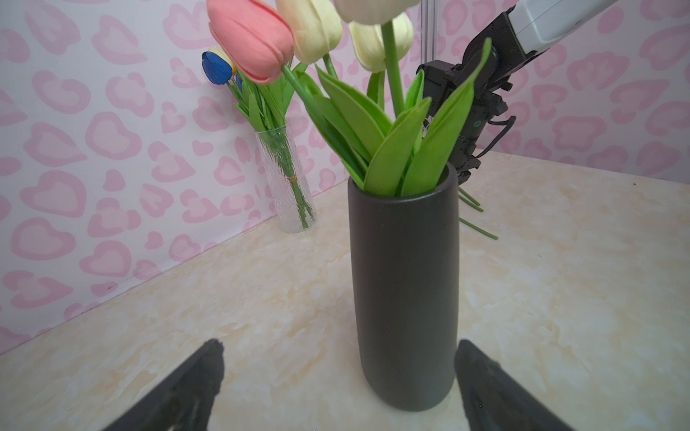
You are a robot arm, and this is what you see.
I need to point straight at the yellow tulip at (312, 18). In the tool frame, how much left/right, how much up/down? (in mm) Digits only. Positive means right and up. (-11, 120)
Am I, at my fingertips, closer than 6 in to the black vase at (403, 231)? yes
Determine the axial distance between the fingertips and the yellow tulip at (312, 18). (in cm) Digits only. 11.1
